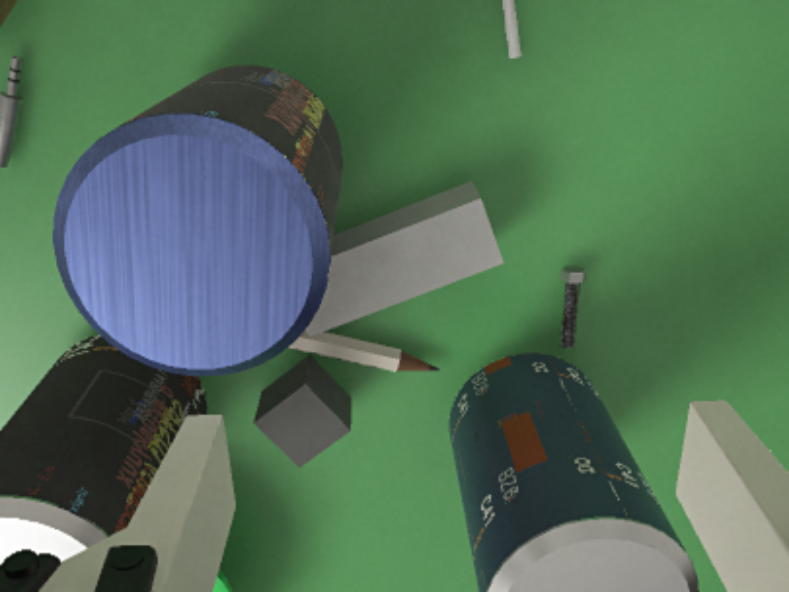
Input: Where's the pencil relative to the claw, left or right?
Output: Left
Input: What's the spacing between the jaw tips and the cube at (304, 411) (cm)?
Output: 17 cm
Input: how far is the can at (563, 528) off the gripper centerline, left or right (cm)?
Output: 4 cm to the right
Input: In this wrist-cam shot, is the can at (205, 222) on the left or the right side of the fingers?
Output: Left
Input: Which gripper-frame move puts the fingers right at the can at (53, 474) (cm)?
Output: 11 cm to the left / 5 cm down / 6 cm forward
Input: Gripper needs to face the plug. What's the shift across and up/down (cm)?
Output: 15 cm to the left / 3 cm up
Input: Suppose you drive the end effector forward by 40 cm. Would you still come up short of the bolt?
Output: No
